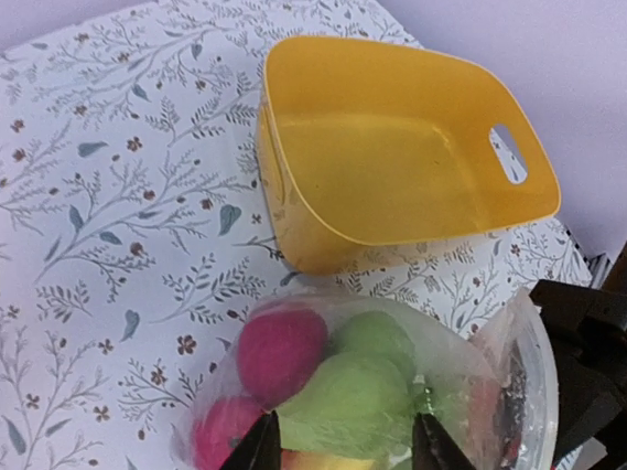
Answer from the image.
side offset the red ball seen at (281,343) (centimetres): left by 4.2
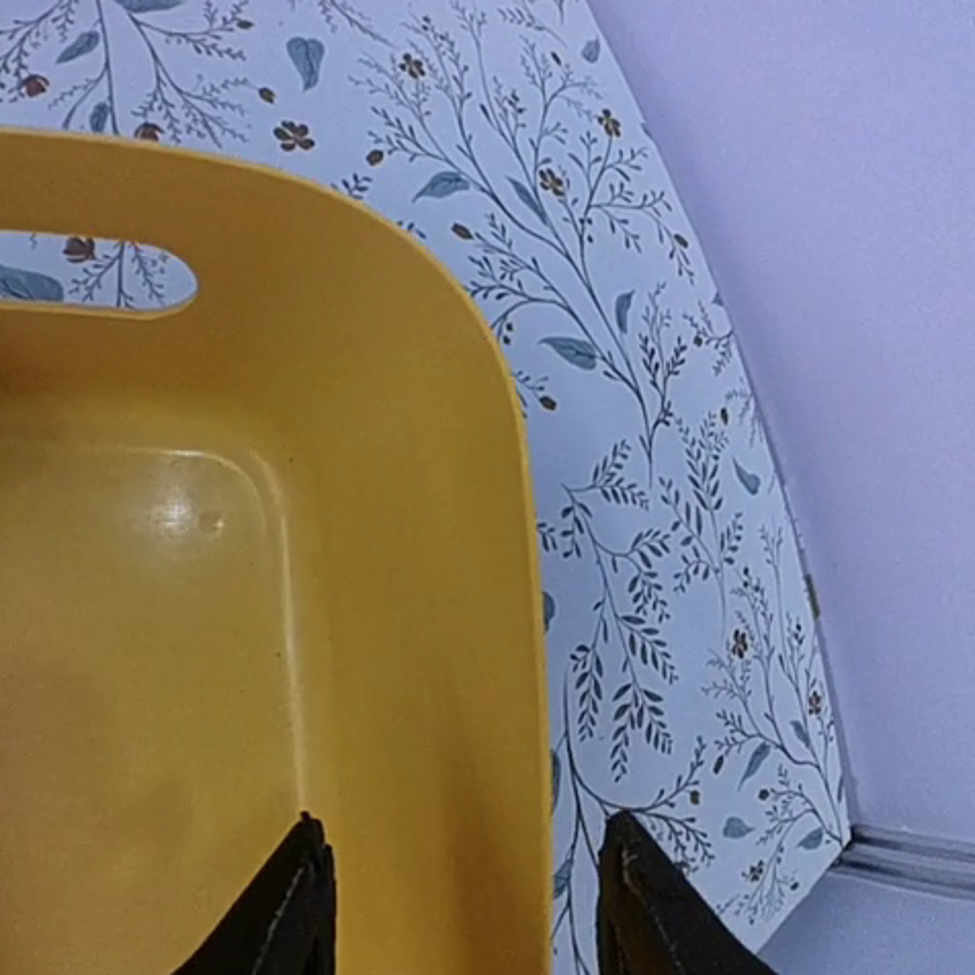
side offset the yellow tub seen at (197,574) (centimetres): left by 8.1
